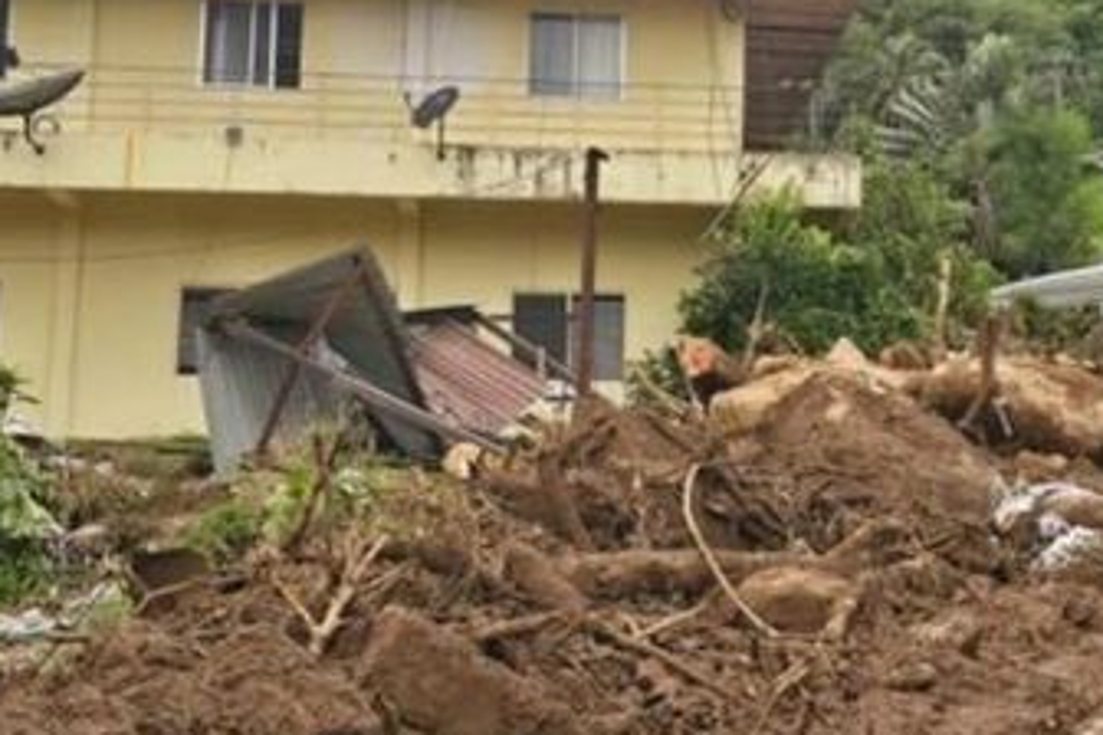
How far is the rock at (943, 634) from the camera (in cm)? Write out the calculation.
Opposite edges: (914, 626), (981, 639)
True span ≈ 35.8 cm
Span in the image = √((981 - 914)² + (639 - 626)²) = 68 px
Focal length ≈ 2240 px
Distance = focal length · true span / span in the image = 2240 · 35.8 / 68 = 1179.3 cm
